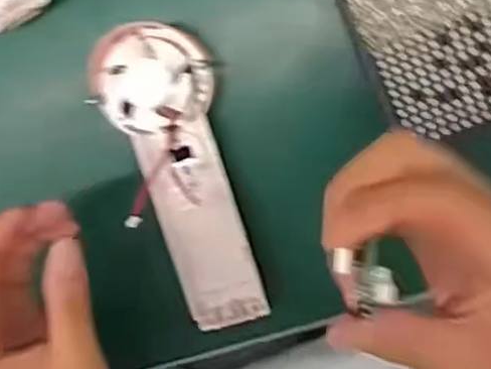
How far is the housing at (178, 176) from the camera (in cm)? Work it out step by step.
Endpoints: (138, 21), (207, 331)
Actual size: about 17.8 cm
Apparent size = sqrt((207 - 138)^2 + (331 - 21)^2) = 318 px
Focal length: about 720 px
Distance from the camera = focal length * actual size / apparent size = 720 * 17.8 / 318 = 40.3 cm
